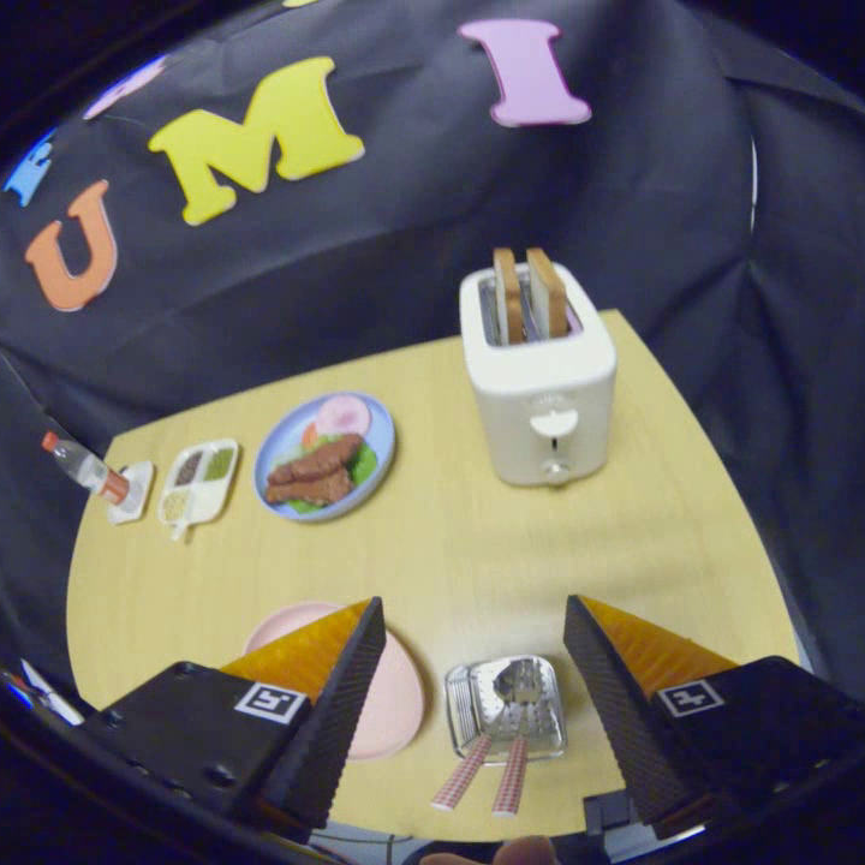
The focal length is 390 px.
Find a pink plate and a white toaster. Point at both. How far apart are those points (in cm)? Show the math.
Pink plate: at (394, 698), depth ≈ 26.1 cm
White toaster: at (544, 382), depth ≈ 27.9 cm
Offset across the image ≈ 33.5 cm
Depth offset = 27.9 − 26.1 = 1.8 cm
Straight-line distance = √(offset across the image² + depth offset²) = √(33.5² + 1.8²) = 33.5 cm
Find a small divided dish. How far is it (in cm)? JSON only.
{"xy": [202, 472], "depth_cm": 46.7}
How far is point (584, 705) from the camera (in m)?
0.238
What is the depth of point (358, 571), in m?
0.368
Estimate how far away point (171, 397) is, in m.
0.655
